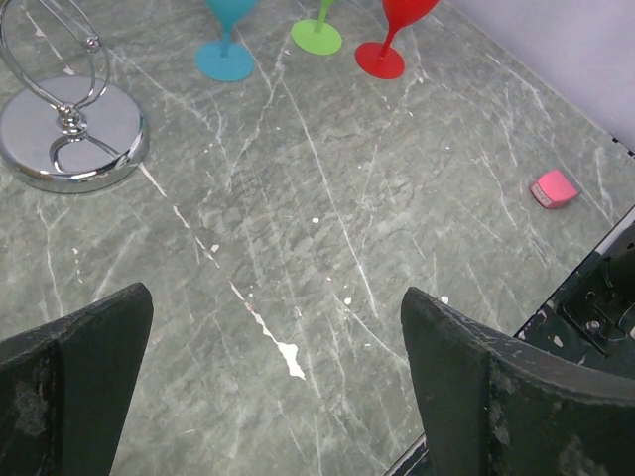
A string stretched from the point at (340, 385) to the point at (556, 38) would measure 653 mm.
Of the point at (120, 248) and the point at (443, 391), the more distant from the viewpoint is the point at (120, 248).
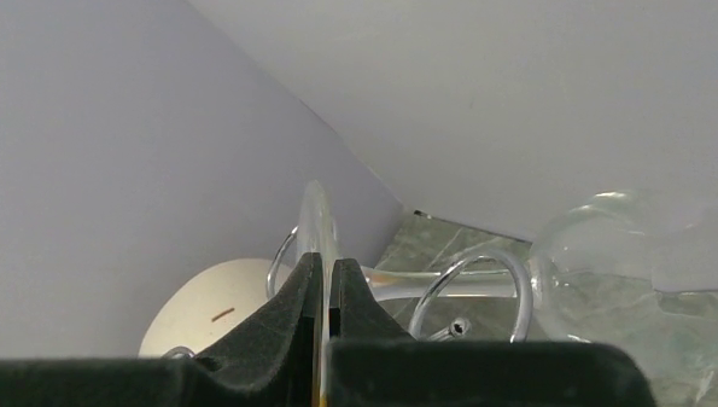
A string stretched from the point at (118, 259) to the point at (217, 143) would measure 182 mm.
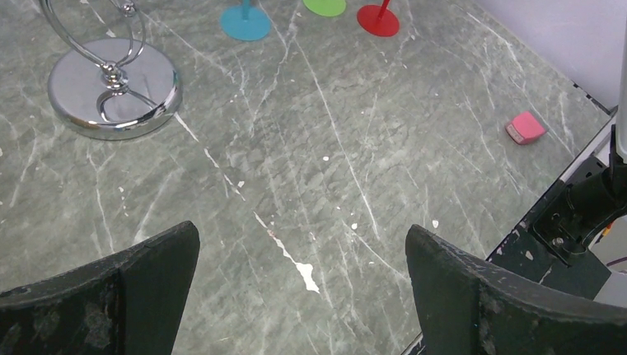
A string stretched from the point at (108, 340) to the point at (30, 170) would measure 390 mm.
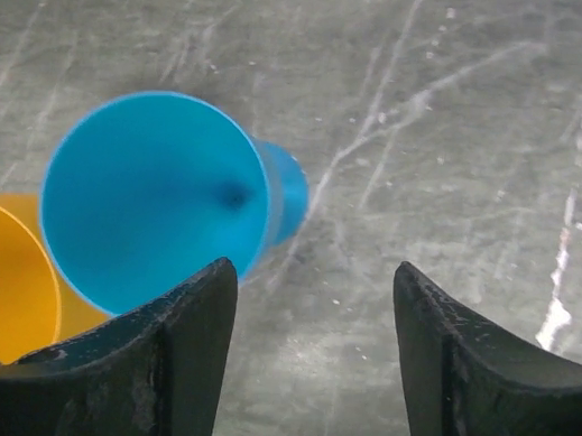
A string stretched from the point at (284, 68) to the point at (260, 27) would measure 32 mm.
